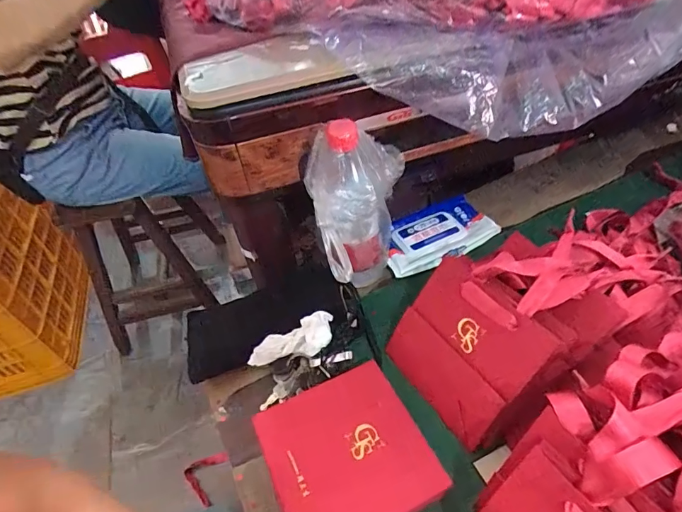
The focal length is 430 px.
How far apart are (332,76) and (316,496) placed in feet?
1.297

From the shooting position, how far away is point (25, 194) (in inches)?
33.42

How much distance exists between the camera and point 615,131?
702 millimetres

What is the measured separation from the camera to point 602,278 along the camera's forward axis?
15.90 inches

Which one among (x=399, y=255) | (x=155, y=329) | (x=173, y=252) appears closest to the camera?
(x=399, y=255)

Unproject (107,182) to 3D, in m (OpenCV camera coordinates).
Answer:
(-0.439, -0.137, 0.803)

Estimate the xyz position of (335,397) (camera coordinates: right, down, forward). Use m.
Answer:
(-0.005, 0.143, 0.432)

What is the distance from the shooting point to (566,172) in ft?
2.210

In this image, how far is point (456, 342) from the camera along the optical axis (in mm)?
430

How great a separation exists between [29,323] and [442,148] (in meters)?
1.020

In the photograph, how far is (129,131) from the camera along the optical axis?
84.6cm

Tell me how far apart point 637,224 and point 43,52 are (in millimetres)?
958

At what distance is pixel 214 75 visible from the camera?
0.485 m

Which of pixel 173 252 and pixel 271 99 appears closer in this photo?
pixel 271 99

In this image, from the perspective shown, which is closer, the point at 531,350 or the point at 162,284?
the point at 531,350

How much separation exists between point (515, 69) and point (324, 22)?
0.679ft

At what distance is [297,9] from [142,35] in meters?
1.193

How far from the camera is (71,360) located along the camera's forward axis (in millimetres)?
1105

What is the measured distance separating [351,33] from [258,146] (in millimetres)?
150

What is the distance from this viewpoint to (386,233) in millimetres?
521

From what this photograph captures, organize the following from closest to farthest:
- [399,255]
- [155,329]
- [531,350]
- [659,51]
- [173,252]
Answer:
[531,350] → [659,51] → [399,255] → [173,252] → [155,329]

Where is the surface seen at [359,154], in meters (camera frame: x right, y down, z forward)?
(0.019, -0.100, 0.422)

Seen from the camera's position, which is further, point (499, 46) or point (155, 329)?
point (155, 329)
